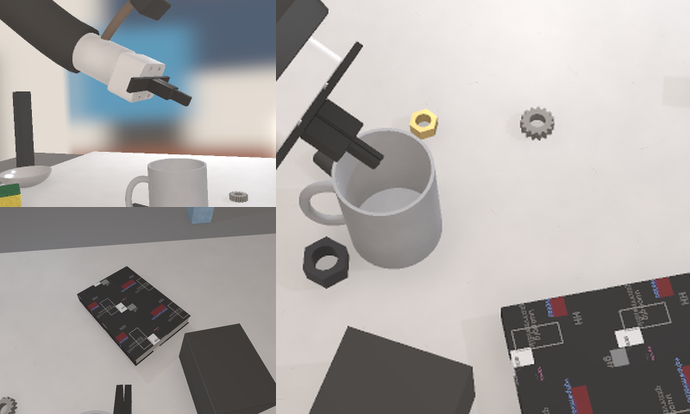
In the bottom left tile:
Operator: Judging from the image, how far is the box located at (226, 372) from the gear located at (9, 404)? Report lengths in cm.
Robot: 31.7
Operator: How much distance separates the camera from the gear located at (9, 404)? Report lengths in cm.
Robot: 29.7
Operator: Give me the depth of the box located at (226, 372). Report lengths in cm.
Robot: 24.1
